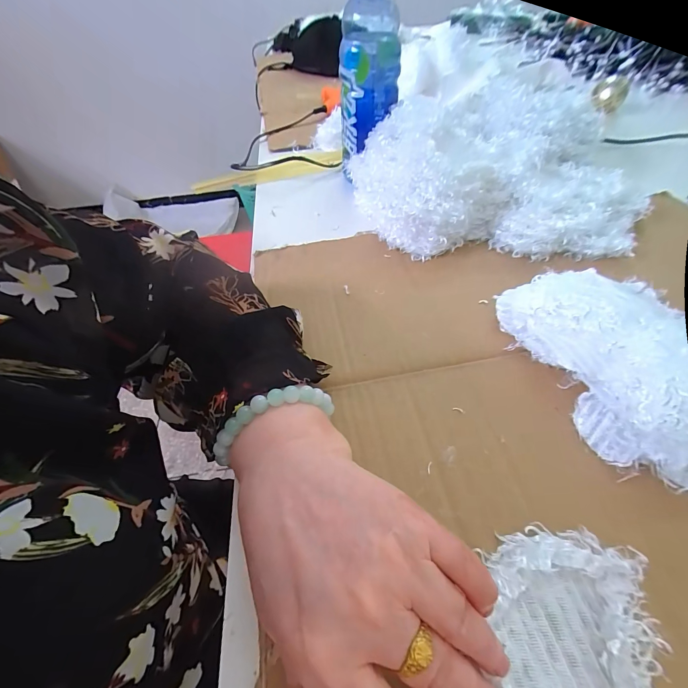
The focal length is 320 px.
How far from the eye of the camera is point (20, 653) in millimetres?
121

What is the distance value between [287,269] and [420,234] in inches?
5.58

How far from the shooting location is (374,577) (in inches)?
4.68

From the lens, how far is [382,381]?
252 millimetres

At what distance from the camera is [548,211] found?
1.071 ft

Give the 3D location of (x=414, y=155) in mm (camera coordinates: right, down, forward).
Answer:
(72, -192, 330)

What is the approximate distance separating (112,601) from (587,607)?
223mm

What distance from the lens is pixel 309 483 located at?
5.86 inches

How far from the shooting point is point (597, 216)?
32.8 centimetres

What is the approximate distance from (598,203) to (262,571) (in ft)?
1.418

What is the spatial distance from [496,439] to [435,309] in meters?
0.131

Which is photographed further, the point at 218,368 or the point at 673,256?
the point at 673,256

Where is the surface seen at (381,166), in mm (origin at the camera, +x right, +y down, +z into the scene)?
(43, -206, 374)

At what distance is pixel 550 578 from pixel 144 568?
20.6 cm

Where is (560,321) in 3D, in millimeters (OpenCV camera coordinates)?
(154, -16, 230)

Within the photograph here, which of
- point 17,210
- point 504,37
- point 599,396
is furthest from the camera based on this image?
point 504,37

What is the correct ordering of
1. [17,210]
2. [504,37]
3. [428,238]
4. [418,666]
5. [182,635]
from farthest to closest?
[504,37], [428,238], [182,635], [17,210], [418,666]

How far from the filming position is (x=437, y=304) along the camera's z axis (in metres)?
0.307

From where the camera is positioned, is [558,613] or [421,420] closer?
[558,613]

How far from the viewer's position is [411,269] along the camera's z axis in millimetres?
334

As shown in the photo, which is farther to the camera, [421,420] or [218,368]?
[421,420]

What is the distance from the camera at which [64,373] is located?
0.507 ft

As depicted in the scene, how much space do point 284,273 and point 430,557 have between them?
0.277 meters
